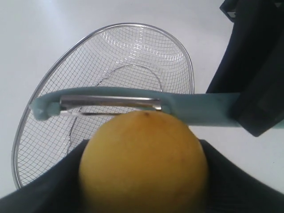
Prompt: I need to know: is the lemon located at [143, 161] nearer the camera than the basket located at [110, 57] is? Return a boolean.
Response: True

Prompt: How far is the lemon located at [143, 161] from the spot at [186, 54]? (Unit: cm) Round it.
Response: 28 cm.

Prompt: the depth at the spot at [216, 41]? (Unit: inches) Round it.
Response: 17 in.

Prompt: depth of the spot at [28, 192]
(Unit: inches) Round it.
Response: 3 in.

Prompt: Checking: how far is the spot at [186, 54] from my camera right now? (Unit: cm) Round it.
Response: 34 cm.

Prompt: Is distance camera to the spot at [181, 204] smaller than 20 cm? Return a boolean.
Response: True

